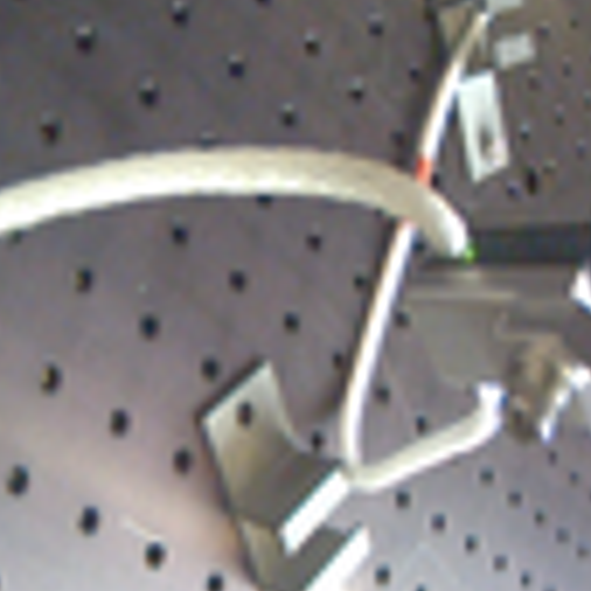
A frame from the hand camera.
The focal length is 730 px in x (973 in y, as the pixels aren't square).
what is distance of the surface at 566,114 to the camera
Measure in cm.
About 36.3 cm from the camera.
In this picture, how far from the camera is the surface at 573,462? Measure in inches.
Roughly 14.2 in.
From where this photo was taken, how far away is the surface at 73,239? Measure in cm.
About 20.8 cm.
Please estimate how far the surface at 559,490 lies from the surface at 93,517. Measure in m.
Looks like 0.243 m.
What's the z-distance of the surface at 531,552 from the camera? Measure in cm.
Estimated at 33.8 cm.
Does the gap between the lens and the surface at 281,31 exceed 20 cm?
Yes
